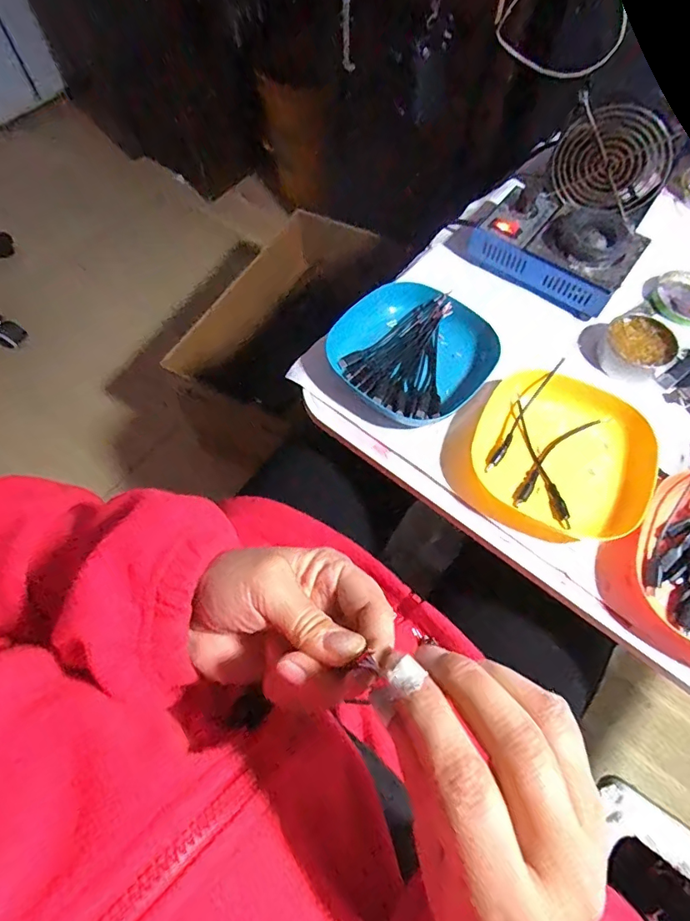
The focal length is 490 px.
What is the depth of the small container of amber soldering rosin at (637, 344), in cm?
45.9
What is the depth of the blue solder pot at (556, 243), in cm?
49.7
